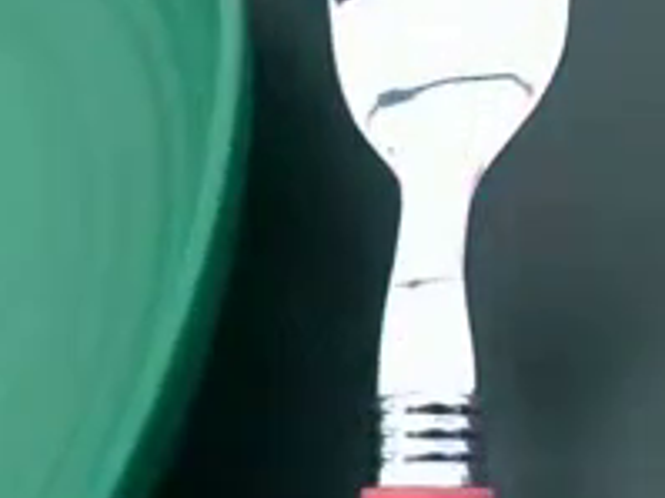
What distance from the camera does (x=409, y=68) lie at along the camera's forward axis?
11.5 centimetres

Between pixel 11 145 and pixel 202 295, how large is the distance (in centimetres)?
8.5

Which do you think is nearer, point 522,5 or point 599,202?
point 522,5

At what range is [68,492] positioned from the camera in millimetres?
144

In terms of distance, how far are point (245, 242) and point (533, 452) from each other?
0.058 metres

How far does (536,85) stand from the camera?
0.373 feet

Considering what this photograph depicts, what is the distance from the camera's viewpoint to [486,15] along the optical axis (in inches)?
4.58

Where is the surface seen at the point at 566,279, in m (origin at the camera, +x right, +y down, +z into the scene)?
(0.031, 0.004, 0.145)

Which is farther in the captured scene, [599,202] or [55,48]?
[55,48]

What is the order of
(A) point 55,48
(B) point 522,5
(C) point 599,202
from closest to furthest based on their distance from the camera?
(B) point 522,5
(C) point 599,202
(A) point 55,48

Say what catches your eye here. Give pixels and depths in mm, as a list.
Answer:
- fork (432, 175): 111 mm

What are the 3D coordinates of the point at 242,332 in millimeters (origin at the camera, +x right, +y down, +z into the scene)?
(-13, 13, 159)

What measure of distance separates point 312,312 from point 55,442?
0.041 metres

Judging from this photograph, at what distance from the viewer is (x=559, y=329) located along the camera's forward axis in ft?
0.465

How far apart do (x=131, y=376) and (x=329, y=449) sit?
0.029 meters

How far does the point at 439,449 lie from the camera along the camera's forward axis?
10.1 cm

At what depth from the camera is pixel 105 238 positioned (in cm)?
16.6

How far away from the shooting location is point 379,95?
115 millimetres
